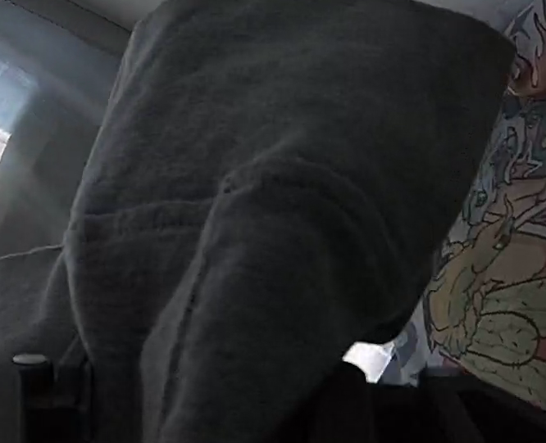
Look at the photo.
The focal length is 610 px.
Input: What depth does the camera see the surface at (x=138, y=275) at?
Options: 4.0 in | 12.3 in | 5.8 in | 8.5 in
Output: 4.0 in
Input: Camera-wise, the surface at (x=21, y=187) or the surface at (x=179, y=207), which is closer?
Options: the surface at (x=179, y=207) | the surface at (x=21, y=187)
Output: the surface at (x=179, y=207)
Input: How far does the surface at (x=433, y=305) lie from the point of view of this shot?
Options: 6.4 in | 14.6 in | 22.1 in | 9.7 in
Output: 14.6 in
Input: From the camera, how far is the surface at (x=98, y=340)?
Options: 4.0 in | 8.0 in
Output: 4.0 in
Input: How much farther into the scene does the surface at (x=511, y=324) lie than the surface at (x=288, y=219)?
Options: 3.4 in | 5.2 in | 2.3 in | 7.9 in
Output: 7.9 in
Input: What is the direct line distance between the surface at (x=179, y=207) and the surface at (x=98, y=340)?
Options: 4.2 in | 0.5 in | 1.1 in | 2.1 in
Output: 1.1 in
Input: Kindly provide the distance between the surface at (x=21, y=187) and the surface at (x=511, y=324).
Options: 21.4 in | 30.7 in | 62.7 in | 43.9 in
Output: 21.4 in
